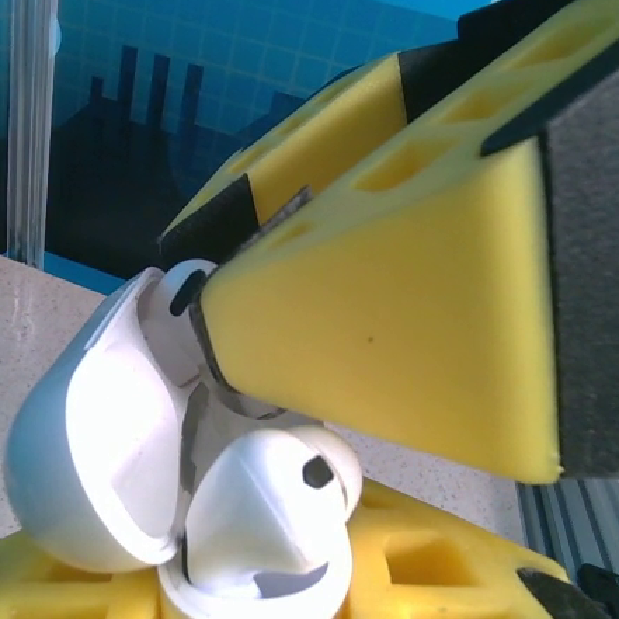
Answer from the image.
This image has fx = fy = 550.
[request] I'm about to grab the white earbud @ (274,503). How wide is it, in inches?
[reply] 0.7in.
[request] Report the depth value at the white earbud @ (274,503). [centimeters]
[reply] 5.8cm.
